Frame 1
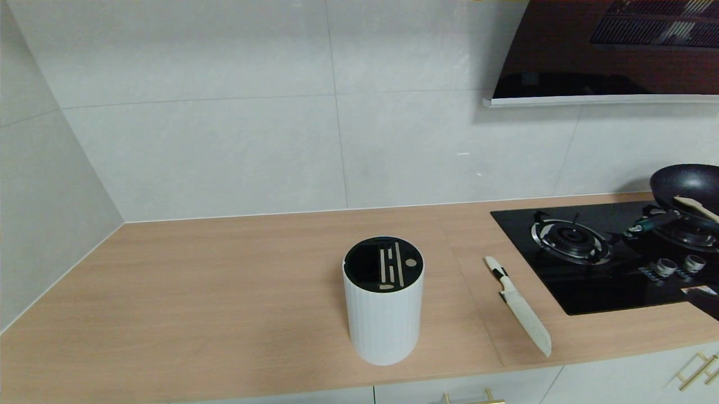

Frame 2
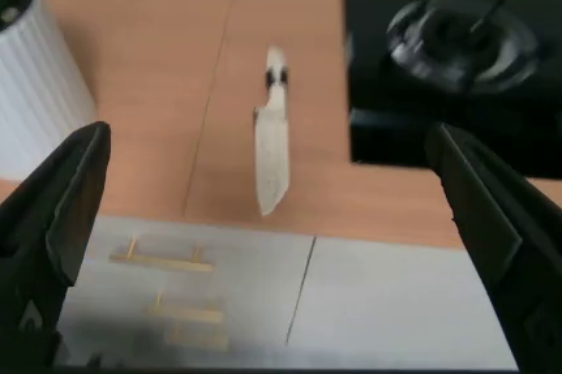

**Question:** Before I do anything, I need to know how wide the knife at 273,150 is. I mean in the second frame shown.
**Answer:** About 4 cm

